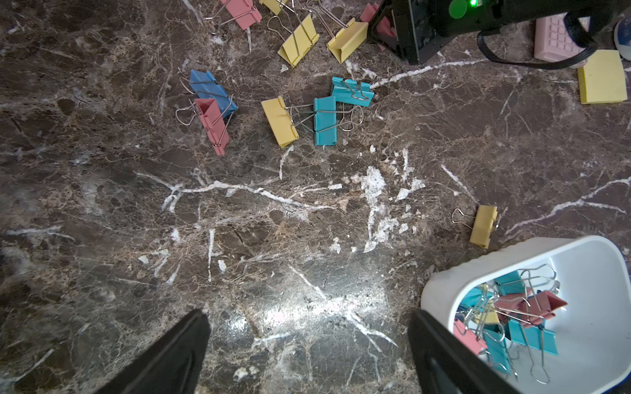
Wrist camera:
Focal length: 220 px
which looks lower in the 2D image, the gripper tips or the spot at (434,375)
the spot at (434,375)
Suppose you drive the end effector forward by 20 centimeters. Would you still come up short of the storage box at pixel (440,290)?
no
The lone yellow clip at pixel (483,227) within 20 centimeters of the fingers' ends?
no
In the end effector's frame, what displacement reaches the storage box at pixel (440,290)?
right 15.2 centimeters, down 11.7 centimeters and forward 11.9 centimeters
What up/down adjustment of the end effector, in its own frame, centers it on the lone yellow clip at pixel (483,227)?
down 7.8 centimeters
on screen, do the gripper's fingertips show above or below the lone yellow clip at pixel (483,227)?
below
